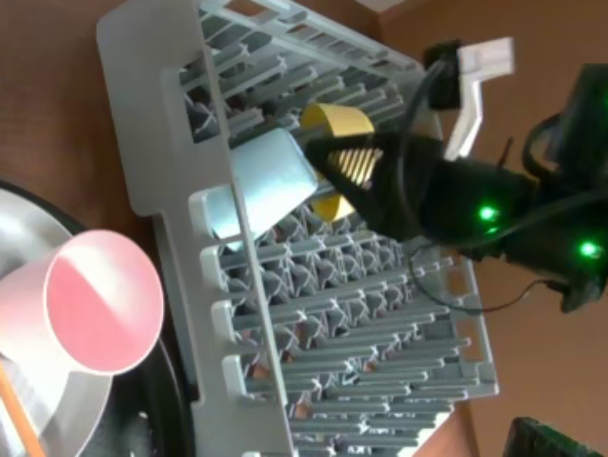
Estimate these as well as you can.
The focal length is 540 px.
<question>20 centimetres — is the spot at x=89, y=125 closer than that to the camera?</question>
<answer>no</answer>
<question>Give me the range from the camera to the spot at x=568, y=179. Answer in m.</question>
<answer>0.332 metres</answer>
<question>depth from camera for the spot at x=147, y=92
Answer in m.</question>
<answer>0.392 metres</answer>
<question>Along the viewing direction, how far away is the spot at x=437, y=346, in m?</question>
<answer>0.723 metres</answer>
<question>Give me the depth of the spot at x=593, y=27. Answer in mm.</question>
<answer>812 millimetres</answer>
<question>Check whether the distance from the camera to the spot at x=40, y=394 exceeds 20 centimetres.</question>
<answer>yes</answer>
